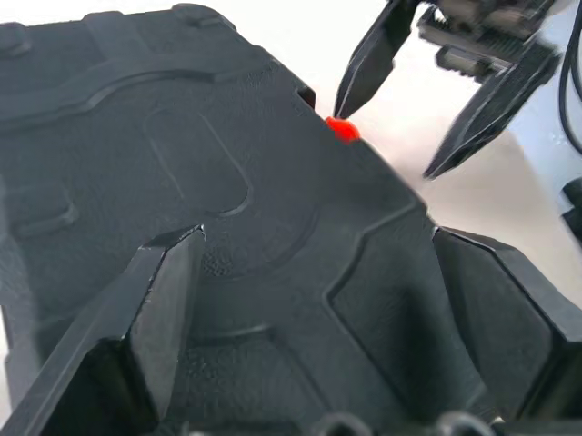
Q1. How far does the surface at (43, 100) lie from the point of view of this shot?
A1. ~13.9 centimetres

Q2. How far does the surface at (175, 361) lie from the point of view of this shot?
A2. ~7.6 centimetres

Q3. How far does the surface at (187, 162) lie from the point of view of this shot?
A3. ~13.1 centimetres

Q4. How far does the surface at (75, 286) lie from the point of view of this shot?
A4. ~9.6 centimetres

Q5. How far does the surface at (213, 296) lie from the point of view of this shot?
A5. ~10.0 centimetres

